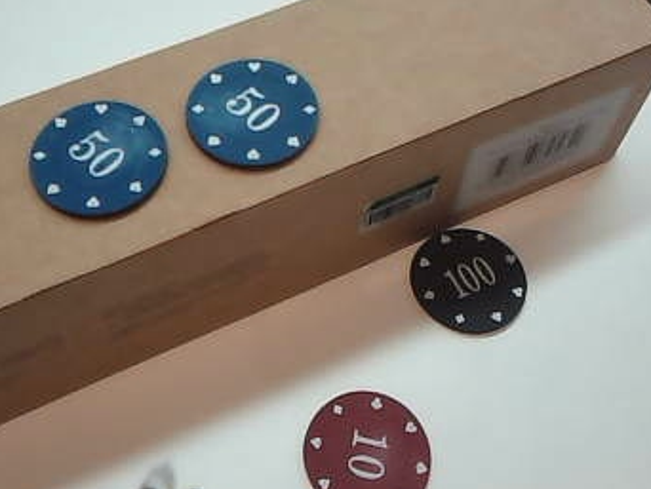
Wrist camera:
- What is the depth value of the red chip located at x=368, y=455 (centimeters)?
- It's about 27.1 centimeters away.
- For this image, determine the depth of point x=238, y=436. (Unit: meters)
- Roughly 0.272 meters from the viewpoint.
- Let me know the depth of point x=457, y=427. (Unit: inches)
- That's 11.0 inches.
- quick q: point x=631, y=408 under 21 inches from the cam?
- yes
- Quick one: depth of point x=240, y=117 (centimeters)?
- Approximately 24.4 centimeters.
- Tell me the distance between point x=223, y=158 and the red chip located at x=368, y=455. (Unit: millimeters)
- About 102 millimeters.
